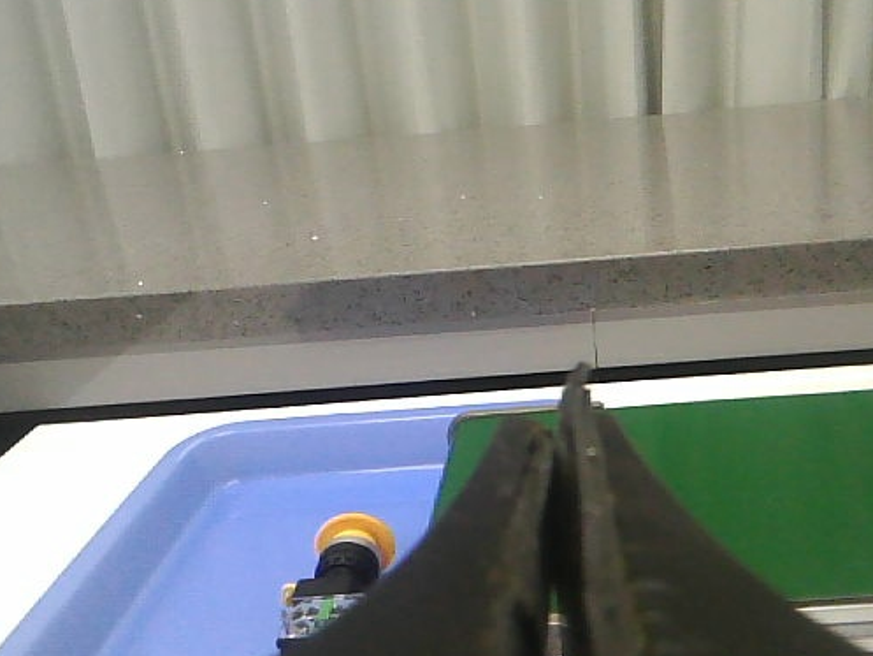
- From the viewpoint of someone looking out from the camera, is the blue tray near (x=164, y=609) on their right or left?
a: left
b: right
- a
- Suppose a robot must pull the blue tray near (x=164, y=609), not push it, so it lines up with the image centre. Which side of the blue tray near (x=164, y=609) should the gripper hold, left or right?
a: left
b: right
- b
